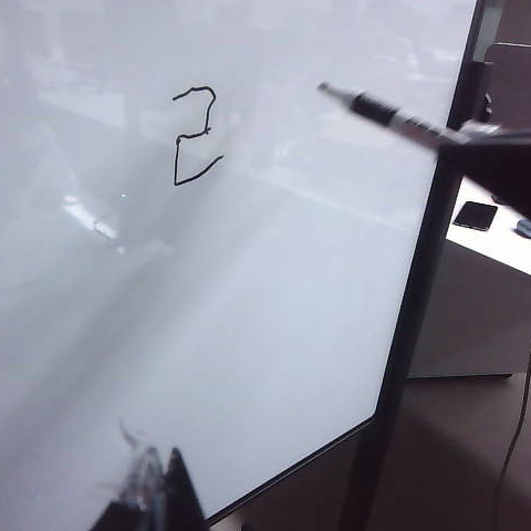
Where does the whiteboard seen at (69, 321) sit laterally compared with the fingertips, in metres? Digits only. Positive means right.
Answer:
-0.090
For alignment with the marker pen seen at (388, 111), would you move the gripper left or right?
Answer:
right
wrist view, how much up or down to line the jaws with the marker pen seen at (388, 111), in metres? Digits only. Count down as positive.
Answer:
-0.014
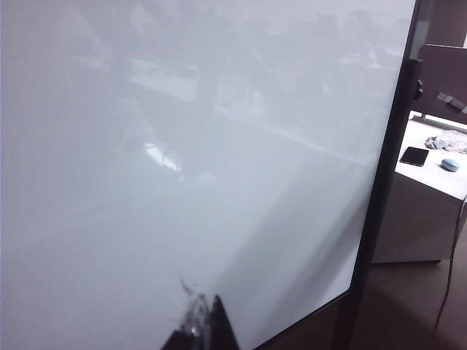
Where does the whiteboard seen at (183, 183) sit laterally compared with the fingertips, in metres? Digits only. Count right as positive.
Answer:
-0.053
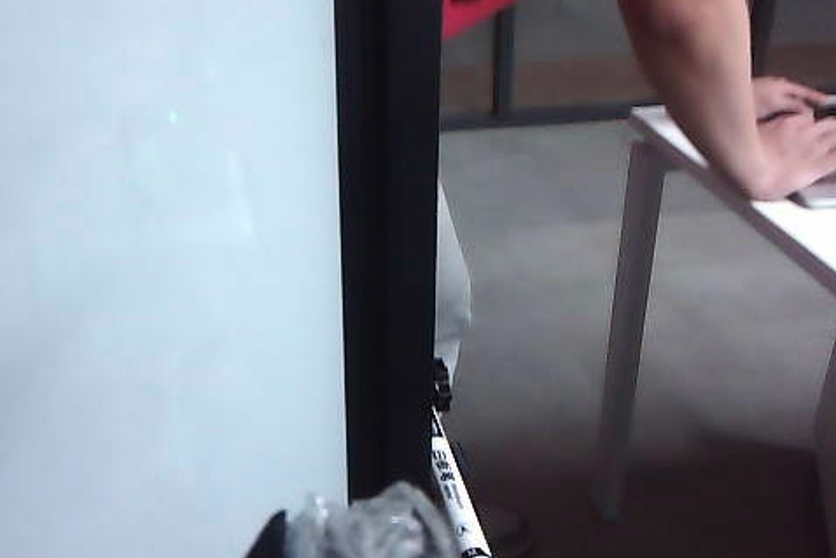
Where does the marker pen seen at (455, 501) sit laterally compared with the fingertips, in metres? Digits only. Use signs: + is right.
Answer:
+0.042
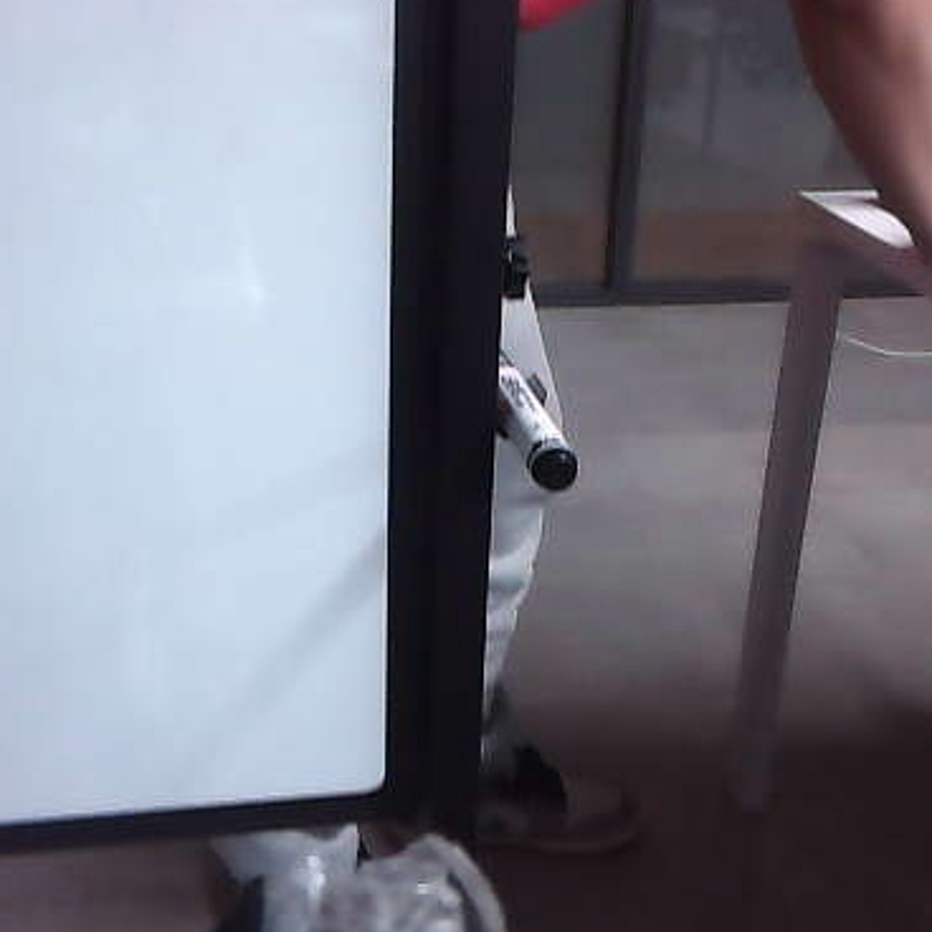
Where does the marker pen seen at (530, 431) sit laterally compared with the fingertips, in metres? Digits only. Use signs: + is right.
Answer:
+0.049
